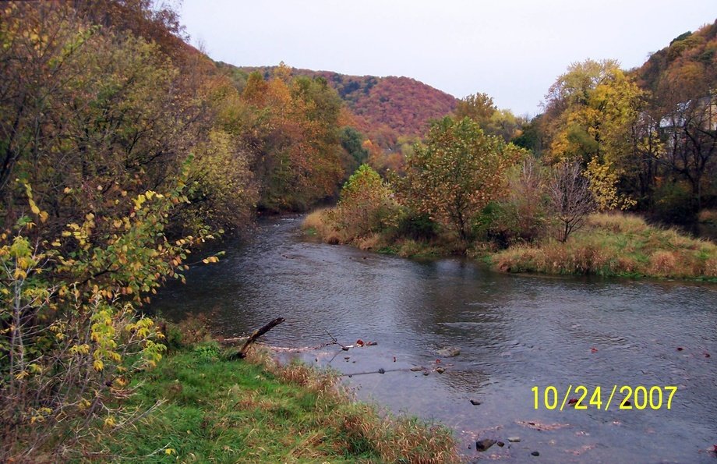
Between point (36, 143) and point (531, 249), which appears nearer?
point (36, 143)

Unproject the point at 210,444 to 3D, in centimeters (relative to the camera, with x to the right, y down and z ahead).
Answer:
(-180, 257, 648)

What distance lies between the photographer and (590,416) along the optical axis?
8773 mm

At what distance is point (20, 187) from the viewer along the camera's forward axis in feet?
22.4

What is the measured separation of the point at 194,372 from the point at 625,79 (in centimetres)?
3878

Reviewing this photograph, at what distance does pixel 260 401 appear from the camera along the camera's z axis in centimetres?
805

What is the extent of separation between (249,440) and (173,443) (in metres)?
0.95

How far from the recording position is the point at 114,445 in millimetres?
5809

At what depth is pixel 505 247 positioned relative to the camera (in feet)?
79.9

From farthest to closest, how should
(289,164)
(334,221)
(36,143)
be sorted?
(289,164) → (334,221) → (36,143)

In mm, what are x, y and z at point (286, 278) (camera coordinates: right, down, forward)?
(-2700, 1752, 20016)

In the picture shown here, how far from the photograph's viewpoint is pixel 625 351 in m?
11.6

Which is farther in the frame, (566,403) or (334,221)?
(334,221)

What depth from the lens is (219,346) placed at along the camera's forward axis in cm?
1102

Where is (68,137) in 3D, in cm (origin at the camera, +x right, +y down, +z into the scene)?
(-433, -141, 799)

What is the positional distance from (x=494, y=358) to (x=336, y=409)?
15.8ft

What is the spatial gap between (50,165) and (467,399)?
25.0 ft

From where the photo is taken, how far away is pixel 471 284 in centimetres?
1891

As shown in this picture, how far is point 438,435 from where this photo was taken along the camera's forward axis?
24.1ft

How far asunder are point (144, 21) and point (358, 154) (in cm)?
3510

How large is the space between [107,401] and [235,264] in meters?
16.2

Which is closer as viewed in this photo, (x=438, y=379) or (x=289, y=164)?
(x=438, y=379)

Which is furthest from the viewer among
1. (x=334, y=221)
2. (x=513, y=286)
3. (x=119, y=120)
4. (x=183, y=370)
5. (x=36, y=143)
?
(x=334, y=221)
